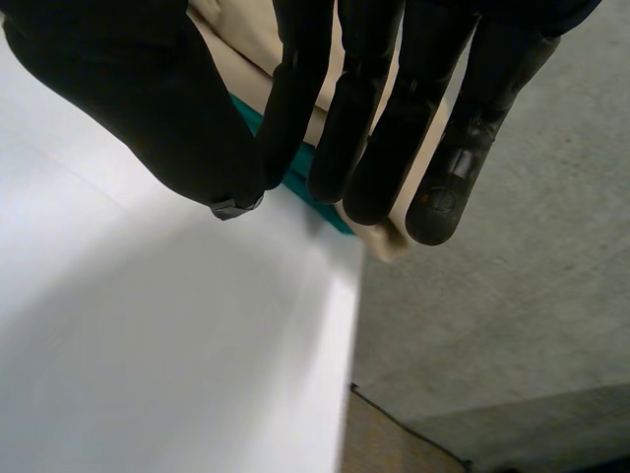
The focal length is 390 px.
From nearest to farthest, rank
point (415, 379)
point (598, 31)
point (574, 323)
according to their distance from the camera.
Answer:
point (598, 31) < point (574, 323) < point (415, 379)

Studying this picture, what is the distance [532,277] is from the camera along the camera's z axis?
810 mm

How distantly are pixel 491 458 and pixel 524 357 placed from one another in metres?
0.507

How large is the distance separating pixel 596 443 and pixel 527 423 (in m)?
0.197

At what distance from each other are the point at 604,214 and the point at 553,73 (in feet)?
0.951

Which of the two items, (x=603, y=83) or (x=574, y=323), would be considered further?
(x=574, y=323)

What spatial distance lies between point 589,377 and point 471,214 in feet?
1.884

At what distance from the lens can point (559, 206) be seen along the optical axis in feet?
2.337

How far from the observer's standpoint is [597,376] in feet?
3.079

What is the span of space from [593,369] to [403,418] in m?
0.537

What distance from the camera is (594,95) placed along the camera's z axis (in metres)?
0.601

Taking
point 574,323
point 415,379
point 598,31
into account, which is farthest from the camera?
point 415,379

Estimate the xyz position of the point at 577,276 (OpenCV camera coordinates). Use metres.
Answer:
(0.545, 0.088, 0.788)

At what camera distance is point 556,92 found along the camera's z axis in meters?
0.608

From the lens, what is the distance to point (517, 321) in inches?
34.88

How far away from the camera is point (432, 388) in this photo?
3.555 feet

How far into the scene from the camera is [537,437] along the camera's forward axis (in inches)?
44.04

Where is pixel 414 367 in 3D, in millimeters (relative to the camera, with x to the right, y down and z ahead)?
(278, 360, 1040)

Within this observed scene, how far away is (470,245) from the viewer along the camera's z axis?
794mm

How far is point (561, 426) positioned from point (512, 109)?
3.060 feet

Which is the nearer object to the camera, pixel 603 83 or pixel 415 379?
pixel 603 83

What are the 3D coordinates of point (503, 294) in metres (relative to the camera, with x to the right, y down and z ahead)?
(0.422, 0.134, 0.849)
